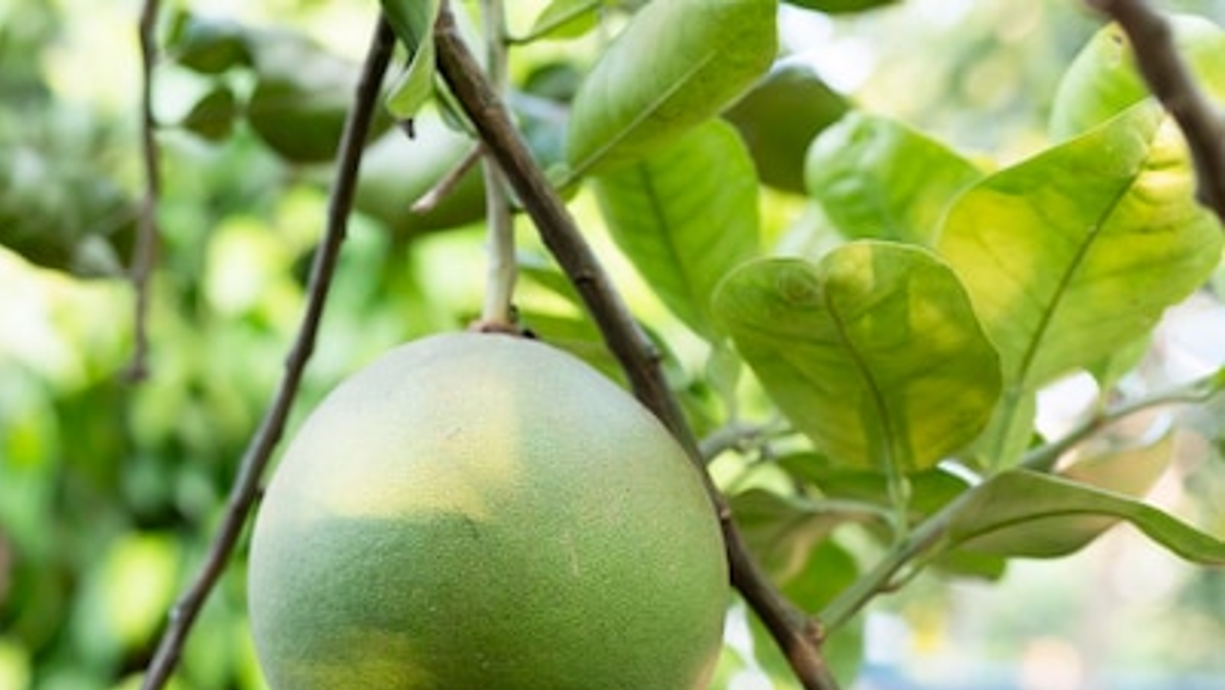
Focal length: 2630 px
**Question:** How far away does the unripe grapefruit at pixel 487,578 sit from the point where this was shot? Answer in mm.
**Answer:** Around 611 mm.

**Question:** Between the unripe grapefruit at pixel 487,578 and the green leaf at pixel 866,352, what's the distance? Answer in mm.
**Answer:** They're about 112 mm apart.

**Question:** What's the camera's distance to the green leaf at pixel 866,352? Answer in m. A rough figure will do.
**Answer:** That's 0.64 m.

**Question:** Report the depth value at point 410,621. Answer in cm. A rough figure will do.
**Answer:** Close to 61 cm.

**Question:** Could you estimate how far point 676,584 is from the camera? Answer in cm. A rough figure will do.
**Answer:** That's 62 cm.

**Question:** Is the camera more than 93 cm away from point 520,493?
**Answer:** no

